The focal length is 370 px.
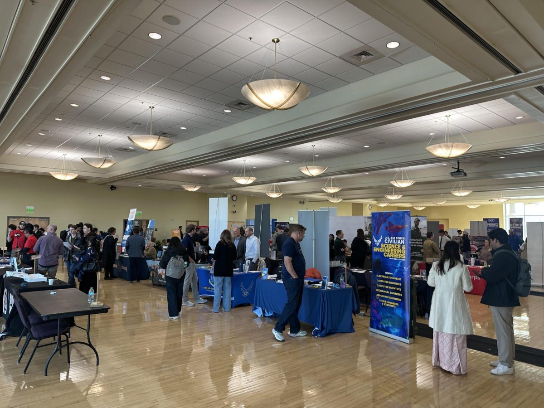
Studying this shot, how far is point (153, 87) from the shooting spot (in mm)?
6434

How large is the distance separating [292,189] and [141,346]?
1466 cm

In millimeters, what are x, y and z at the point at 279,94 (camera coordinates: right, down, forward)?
(87, -1345, 4527)

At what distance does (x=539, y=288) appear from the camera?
1101 cm

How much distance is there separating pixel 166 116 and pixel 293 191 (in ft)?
37.4

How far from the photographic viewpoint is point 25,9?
339cm

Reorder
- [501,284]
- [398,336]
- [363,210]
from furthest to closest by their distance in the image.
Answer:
[363,210] → [398,336] → [501,284]

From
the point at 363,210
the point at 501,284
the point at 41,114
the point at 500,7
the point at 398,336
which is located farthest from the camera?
the point at 363,210

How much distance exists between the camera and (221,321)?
614cm

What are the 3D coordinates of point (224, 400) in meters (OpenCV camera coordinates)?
(-0.44, 1.80, 3.36)

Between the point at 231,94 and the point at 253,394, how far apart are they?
5.07m

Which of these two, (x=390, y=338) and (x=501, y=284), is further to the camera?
(x=390, y=338)

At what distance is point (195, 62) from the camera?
5445mm

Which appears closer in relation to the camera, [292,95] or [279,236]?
[292,95]

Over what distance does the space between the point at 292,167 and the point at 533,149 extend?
7605 mm

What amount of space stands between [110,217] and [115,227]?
0.50m

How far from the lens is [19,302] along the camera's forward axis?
3844 mm

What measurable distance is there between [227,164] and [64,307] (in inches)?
397

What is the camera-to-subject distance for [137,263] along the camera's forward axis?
10.5 m

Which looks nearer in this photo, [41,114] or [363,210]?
[41,114]

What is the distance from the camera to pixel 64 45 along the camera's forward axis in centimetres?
403

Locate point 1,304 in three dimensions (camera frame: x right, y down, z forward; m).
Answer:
(-4.19, 1.56, 5.69)

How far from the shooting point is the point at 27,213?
14.7 meters
